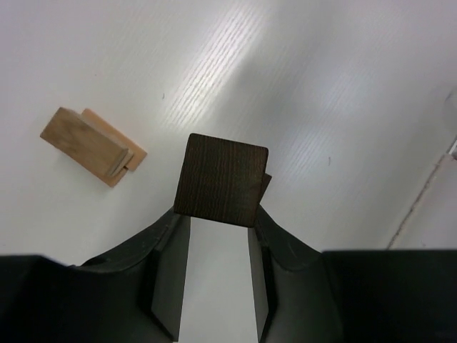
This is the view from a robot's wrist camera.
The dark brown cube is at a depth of 108 millimetres.
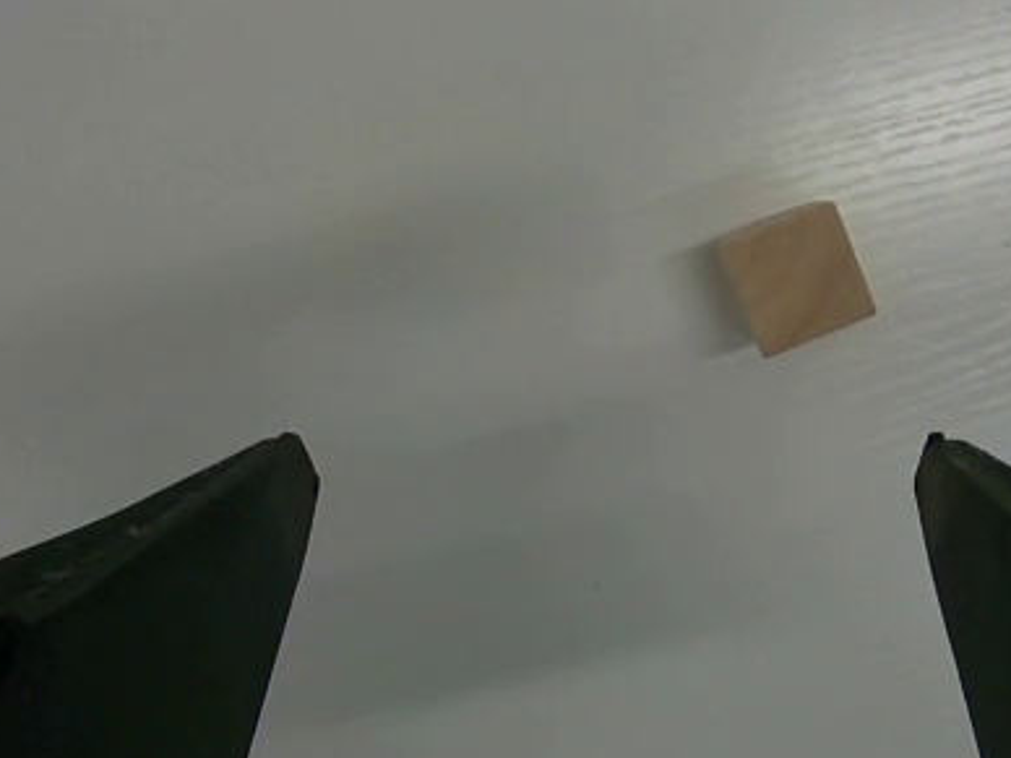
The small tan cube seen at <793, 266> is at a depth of 244 millimetres.
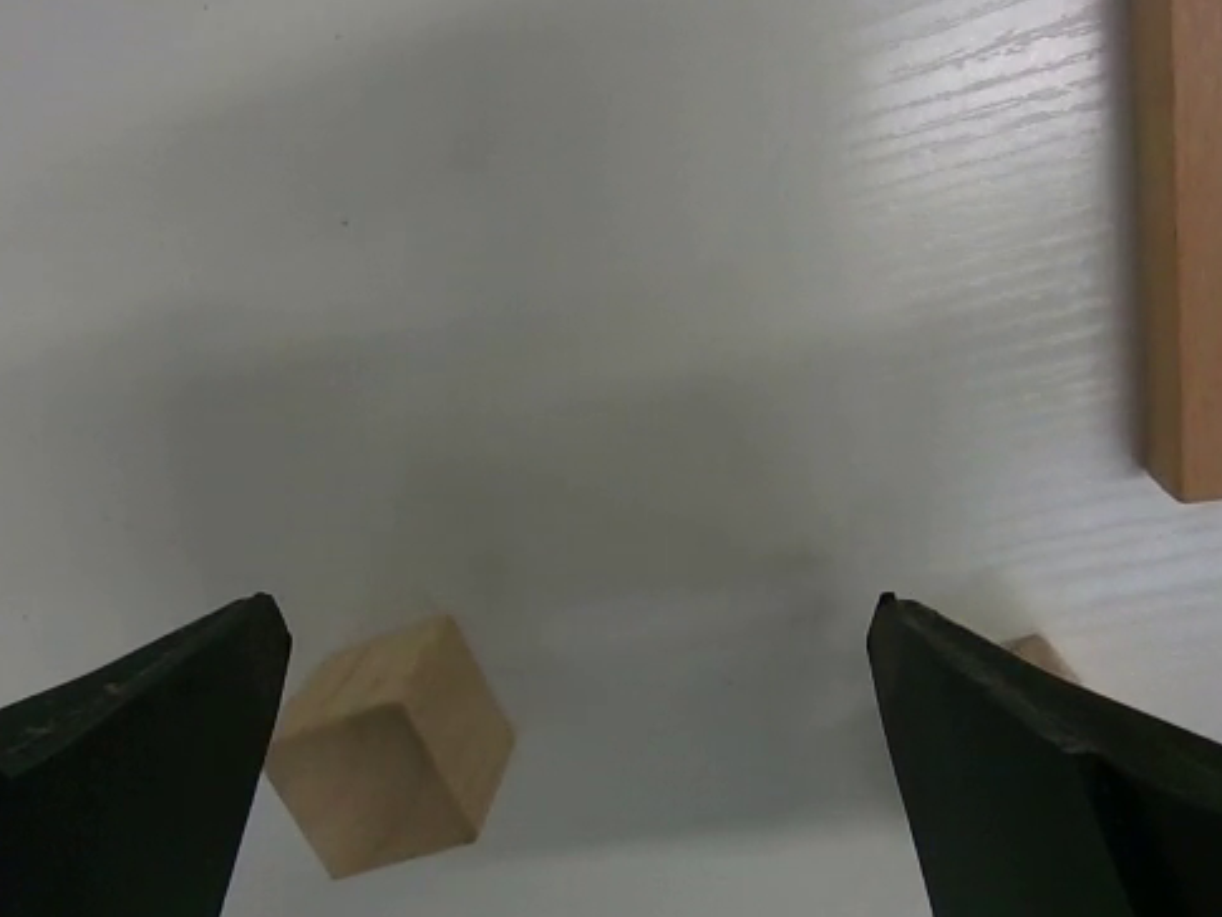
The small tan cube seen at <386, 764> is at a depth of 162 millimetres.
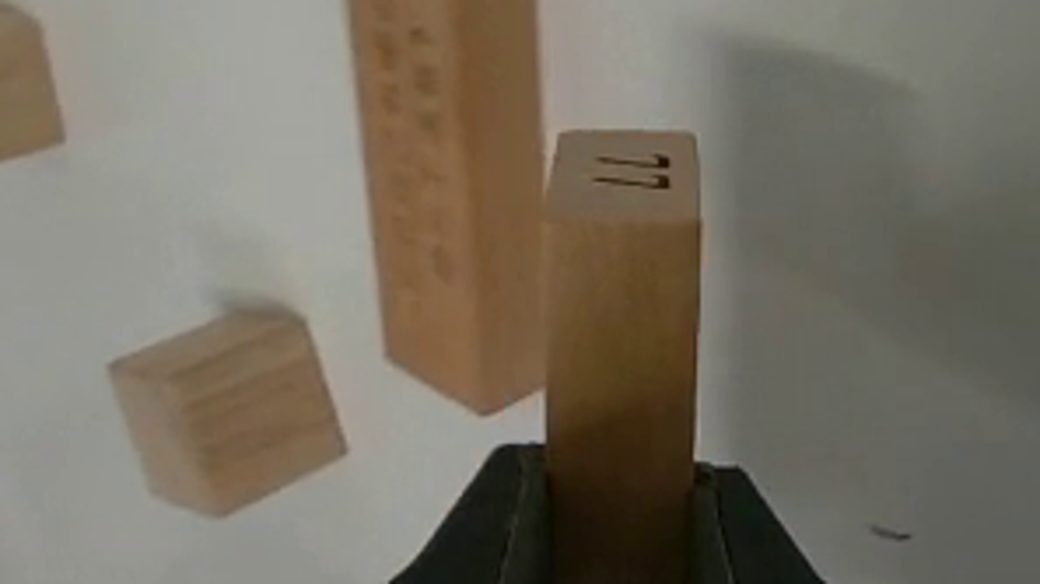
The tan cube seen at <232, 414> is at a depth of 256 millimetres.
